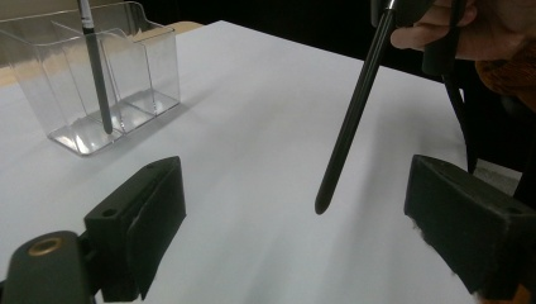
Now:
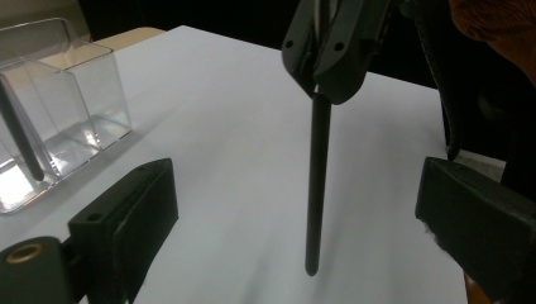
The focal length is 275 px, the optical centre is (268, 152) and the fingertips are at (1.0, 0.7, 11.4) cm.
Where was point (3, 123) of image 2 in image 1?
[93, 80]
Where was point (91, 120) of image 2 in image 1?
[152, 89]
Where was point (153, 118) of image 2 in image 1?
[197, 94]
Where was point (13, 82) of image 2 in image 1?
[104, 48]
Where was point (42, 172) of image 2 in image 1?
[112, 127]
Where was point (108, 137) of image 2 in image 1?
[161, 106]
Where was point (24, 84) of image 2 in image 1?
[110, 50]
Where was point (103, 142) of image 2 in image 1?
[157, 109]
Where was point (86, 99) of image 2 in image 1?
[151, 70]
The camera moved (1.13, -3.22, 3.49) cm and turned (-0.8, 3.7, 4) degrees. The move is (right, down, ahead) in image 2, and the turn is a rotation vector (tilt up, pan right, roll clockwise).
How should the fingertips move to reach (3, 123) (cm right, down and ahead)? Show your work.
In image 1: (93, 80)
Lens distortion: small
With the camera's turn undone = (93, 80) rotated by (0.8, -3.7, -4) degrees = (61, 86)
Parallax in x = 61 - 3 = 58 px
Pixels from centre = 61 - 268 = -207 px
Depth = (focal length * move right - pixels from centre * move ahead) / parallax = (275 * 1.13 - (-207) * 3.49) / 58 = (310.75 - (-722.43)) / 58 = 1033.18 / 58 = 17.8 cm
Right of the camera: about -17.4 cm
Down from the camera: about -1.9 cm
From the fingertips = (right, down, depth) - fingertips = (-17.4, -1.9, 17.8) - (1.0, 0.7, 11.4) = (-18.4, -2.6, 6.4) cm
If I closed now, would that point be between the fingertips? no
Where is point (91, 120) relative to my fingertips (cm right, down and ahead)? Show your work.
In image 1: (152, 89)
Lens distortion: small
With the camera's turn undone = (152, 89) rotated by (0.8, -3.7, -4) degrees = (126, 92)
Parallax in x = 126 - 91 = 35 px
Pixels from centre = 126 - 268 = -142 px
Depth = (focal length * move right - pixels from centre * move ahead) / parallax = (275 * 1.13 - (-142) * 3.49) / 35 = (310.75 - (-495.58)) / 35 = 806.33 / 35 = 23.0 cm
Right of the camera = (x - centre x) * depth / focal length = (91 - 268) * 23.0 / 275 = -14.8 cm
Down from the camera = (y - centre y) * depth / focal length = (120 - 152) * 23.0 / 275 = -2.7 cm
From the fingertips = (right, down, depth) - fingertips = (-14.8, -2.7, 23.0) - (1.0, 0.7, 11.4) = (-15.8, -3.4, 11.6) cm
If I closed now, would that point be between the fingertips? no
